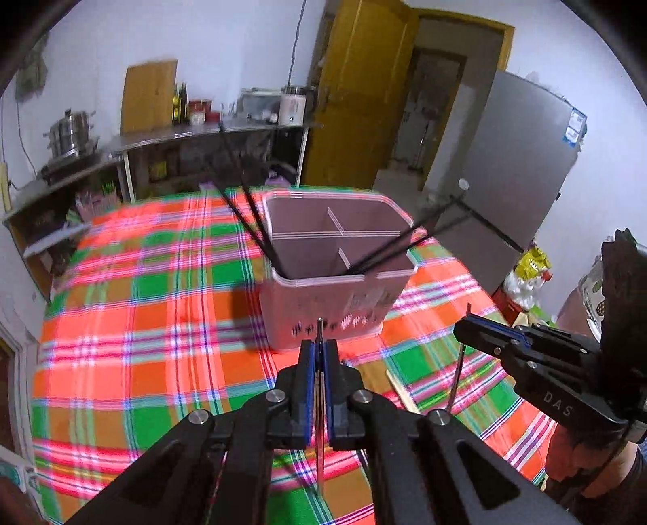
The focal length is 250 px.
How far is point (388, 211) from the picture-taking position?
27.3cm

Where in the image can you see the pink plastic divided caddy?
(335, 274)

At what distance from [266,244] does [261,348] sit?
0.128 meters

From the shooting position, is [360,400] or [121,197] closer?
[360,400]

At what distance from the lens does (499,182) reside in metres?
0.857

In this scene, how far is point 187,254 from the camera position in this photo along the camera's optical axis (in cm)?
33.2

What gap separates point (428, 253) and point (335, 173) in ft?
4.947

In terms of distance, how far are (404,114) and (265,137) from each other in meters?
2.542

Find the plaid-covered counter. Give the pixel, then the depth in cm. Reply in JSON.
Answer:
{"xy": [142, 322], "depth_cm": 24.2}

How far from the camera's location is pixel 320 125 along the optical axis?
50.47 inches

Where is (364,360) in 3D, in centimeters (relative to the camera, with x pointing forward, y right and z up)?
(27.7, 5.1, -9.1)

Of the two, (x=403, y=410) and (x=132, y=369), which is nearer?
(x=403, y=410)

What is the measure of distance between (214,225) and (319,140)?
4.465 ft

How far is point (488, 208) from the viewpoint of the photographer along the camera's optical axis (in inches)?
37.48

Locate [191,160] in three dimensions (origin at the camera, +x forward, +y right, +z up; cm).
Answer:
(123.4, -78.4, 74.3)

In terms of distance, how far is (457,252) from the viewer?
1.167 m

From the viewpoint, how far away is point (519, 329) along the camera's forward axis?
0.459 ft

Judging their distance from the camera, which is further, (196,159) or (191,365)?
(196,159)

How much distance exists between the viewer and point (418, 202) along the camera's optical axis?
2.582 metres
